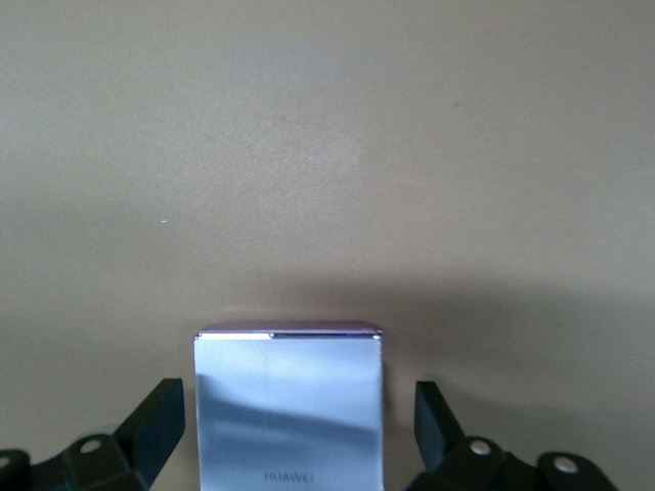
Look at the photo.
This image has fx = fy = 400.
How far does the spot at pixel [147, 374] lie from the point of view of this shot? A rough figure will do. Around 7 in
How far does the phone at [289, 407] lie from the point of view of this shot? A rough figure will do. Around 6 in
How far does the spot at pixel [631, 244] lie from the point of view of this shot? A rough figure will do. Around 6 in
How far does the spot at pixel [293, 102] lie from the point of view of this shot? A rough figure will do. Around 6 in
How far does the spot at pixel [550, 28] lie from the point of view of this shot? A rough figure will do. Around 6 in
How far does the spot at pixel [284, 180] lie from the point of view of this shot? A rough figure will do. Around 7 in
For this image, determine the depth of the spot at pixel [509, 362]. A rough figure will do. Around 6 in
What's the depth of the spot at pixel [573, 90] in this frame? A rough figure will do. Around 6 in
